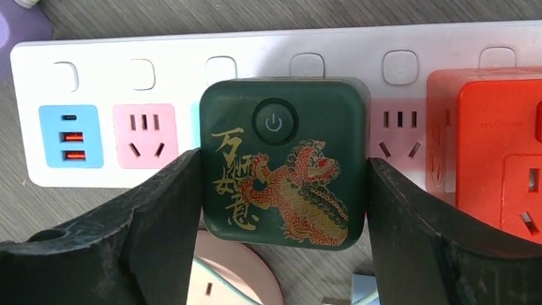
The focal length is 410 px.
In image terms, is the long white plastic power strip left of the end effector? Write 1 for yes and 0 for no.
1

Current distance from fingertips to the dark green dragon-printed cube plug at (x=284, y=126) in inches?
The gap is 1.0 inches.

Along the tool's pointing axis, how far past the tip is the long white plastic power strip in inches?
Close to 2.5 inches.

